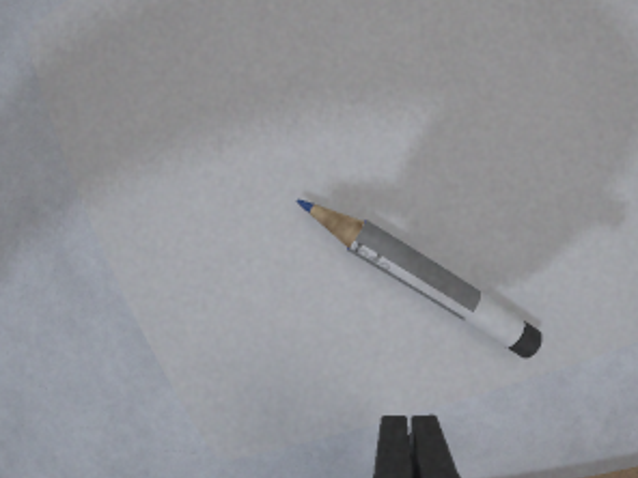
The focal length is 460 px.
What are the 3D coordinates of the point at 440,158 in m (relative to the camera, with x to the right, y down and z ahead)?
(0.048, -0.033, 0.180)

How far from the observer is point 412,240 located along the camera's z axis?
18.8 centimetres

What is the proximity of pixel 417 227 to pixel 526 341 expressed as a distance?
6.8cm

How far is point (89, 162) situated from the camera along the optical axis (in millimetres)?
194

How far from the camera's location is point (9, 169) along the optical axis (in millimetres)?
199

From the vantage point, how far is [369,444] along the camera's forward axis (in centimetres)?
21.4

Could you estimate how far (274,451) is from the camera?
0.723ft

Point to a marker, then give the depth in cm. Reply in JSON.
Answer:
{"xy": [430, 278], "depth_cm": 17.7}

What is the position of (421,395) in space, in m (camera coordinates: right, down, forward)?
(0.048, 0.073, 0.204)

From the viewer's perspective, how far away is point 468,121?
0.574 ft

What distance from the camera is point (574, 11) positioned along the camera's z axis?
158 mm

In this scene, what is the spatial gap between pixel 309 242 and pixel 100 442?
17.4 centimetres

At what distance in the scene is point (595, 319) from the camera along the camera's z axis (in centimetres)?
18.7
